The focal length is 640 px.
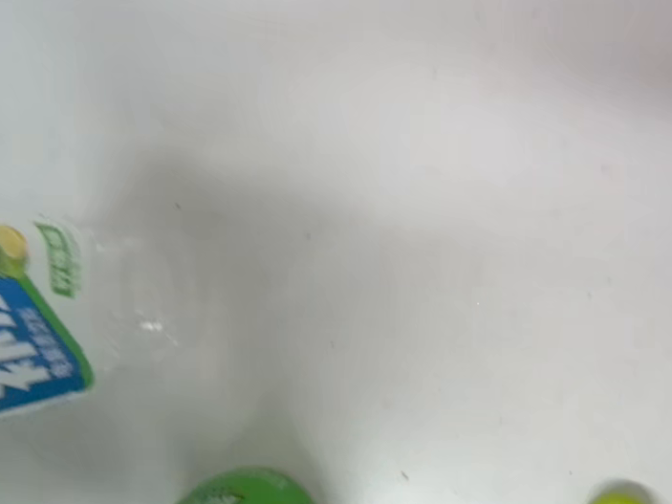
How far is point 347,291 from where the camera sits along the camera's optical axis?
0.958 feet

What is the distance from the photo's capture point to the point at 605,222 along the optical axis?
25.5 cm

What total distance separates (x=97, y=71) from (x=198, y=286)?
0.364ft

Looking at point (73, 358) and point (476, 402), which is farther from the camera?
point (476, 402)

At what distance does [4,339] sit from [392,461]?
155 millimetres

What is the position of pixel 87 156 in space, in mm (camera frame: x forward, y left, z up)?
(336, 115, 43)

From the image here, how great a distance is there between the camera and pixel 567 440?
0.852 ft

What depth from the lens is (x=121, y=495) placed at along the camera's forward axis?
326 mm

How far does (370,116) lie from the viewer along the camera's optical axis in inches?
11.40

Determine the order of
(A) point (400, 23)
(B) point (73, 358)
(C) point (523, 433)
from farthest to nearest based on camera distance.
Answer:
(A) point (400, 23) → (C) point (523, 433) → (B) point (73, 358)

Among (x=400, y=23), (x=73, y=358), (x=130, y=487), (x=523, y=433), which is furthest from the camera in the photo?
(x=130, y=487)

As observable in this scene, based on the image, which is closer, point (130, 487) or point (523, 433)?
point (523, 433)

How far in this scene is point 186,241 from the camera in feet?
1.043

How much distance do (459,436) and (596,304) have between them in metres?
0.080

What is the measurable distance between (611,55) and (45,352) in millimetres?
235

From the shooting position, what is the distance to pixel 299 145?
30.0 cm

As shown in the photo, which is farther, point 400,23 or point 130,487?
point 130,487

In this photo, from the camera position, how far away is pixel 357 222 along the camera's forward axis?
29.1 cm

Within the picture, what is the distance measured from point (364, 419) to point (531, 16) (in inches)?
7.09

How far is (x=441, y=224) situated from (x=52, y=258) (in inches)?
5.78

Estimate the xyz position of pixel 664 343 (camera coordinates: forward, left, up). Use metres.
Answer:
(0.247, -0.137, -0.035)

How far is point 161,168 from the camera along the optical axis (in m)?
0.323

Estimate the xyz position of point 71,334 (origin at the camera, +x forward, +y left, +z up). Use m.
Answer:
(0.236, 0.086, -0.026)
